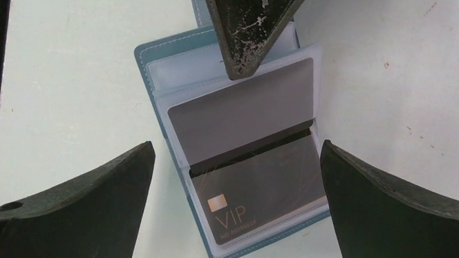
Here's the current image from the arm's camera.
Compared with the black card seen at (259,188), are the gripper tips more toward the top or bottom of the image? top
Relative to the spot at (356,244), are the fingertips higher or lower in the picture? higher
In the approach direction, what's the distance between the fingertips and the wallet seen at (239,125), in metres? roughly 0.028 m
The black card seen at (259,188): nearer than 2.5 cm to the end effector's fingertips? no
